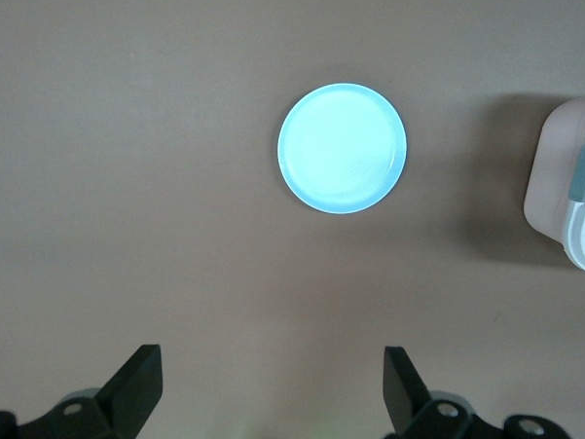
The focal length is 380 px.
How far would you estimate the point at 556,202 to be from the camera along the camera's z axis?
482 mm

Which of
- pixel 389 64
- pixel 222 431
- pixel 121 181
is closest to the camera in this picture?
pixel 389 64

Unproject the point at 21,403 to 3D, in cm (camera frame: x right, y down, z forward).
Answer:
(-48.7, 33.1, 67.3)

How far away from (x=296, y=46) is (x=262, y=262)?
32.7cm

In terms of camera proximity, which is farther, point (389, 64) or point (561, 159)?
point (389, 64)

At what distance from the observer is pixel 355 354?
643 mm

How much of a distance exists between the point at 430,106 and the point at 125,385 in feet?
1.792

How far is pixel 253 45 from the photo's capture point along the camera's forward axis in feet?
1.756

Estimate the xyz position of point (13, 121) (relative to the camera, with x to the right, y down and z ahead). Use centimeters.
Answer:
(-41.6, -14.6, 56.4)

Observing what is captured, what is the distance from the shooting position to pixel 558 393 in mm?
654

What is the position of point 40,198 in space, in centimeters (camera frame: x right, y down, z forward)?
(-39.4, -3.3, 58.9)

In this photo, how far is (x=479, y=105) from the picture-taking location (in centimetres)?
54.8

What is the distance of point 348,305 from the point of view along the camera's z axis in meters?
0.622

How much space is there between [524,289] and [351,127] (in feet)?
1.283

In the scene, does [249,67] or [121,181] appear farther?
[121,181]

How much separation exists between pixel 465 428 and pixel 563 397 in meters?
0.756

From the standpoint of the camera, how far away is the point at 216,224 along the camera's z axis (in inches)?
23.42

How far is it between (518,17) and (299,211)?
412 millimetres

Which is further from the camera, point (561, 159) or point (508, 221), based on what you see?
point (508, 221)

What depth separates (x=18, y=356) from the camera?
0.652m

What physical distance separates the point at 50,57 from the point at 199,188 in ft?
0.910

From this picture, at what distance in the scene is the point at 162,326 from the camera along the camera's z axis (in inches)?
25.05

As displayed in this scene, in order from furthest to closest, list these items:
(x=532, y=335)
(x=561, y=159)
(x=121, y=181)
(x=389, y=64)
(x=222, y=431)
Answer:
(x=222, y=431) → (x=532, y=335) → (x=121, y=181) → (x=389, y=64) → (x=561, y=159)
